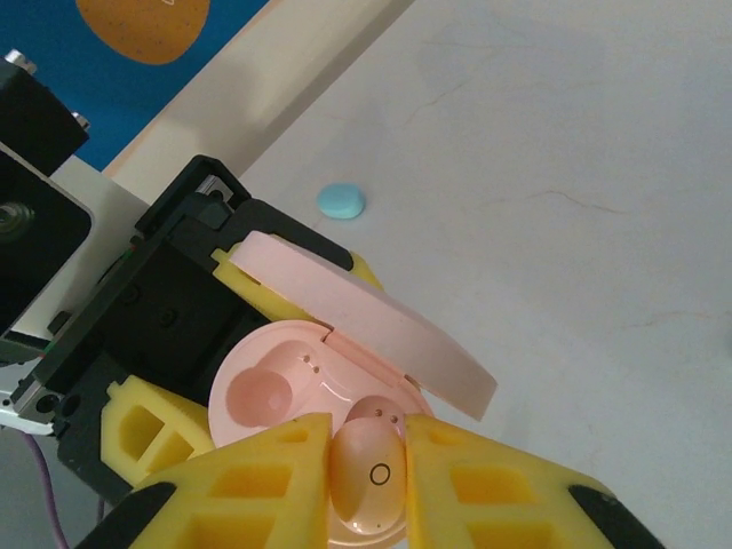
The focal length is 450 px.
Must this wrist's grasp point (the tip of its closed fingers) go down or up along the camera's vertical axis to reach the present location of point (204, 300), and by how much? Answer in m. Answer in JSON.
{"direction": "up", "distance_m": 0.025}

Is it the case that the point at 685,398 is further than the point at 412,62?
No

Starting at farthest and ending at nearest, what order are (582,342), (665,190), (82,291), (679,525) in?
(665,190) > (582,342) > (679,525) > (82,291)

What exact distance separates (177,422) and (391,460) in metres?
0.06

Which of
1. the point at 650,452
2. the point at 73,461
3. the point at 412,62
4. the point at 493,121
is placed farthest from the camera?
the point at 412,62

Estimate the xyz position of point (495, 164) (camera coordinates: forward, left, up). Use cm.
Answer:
(49.5, -14.8, 12.0)

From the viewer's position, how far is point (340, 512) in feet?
0.27

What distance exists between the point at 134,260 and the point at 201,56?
0.59 meters

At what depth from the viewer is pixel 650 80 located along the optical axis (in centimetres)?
45.6

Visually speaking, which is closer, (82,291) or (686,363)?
(82,291)

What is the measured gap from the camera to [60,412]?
11.7 centimetres

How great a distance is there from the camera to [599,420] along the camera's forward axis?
0.35 metres

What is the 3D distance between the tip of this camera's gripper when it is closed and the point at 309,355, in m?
0.02

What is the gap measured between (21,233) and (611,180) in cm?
46.4

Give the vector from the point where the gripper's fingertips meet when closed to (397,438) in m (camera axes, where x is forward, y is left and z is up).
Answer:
(-0.010, -0.005, 0.003)

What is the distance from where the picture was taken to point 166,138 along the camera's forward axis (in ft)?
2.14

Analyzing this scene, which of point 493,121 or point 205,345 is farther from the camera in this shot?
point 493,121

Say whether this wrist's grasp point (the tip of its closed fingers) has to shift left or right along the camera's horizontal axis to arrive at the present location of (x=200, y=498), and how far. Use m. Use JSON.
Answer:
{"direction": "left", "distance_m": 0.023}

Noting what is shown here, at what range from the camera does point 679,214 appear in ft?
1.27

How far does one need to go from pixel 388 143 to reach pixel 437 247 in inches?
7.15

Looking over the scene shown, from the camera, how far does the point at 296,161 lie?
25.55 inches

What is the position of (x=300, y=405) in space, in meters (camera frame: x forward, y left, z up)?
(0.105, 0.015, -0.031)

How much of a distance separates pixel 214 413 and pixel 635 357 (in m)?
0.36

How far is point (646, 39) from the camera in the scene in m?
0.48

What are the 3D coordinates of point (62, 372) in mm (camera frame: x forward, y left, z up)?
(120, 81, -27)

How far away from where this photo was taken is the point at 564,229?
42.7 centimetres

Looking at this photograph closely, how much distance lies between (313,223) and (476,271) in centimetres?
22.7
